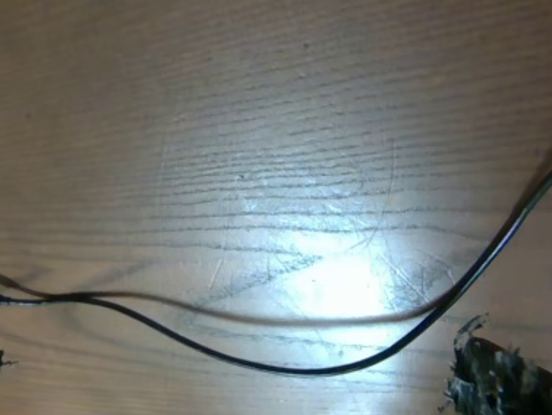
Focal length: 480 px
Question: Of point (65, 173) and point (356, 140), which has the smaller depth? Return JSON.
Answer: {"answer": "point (356, 140)"}

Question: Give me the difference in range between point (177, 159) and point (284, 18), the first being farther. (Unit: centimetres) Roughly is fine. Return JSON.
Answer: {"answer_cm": 4}

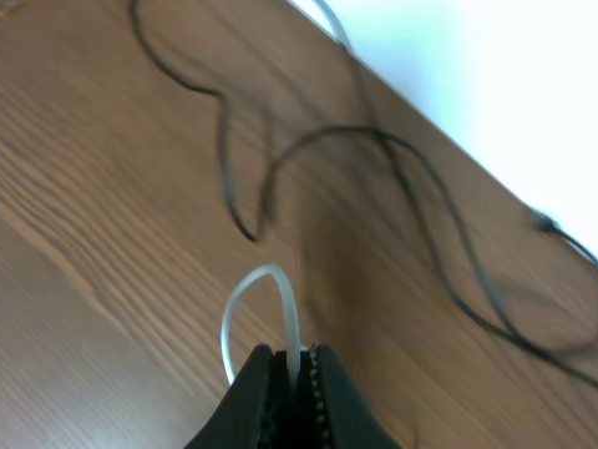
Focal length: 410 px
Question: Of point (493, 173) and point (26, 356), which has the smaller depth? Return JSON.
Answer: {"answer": "point (26, 356)"}

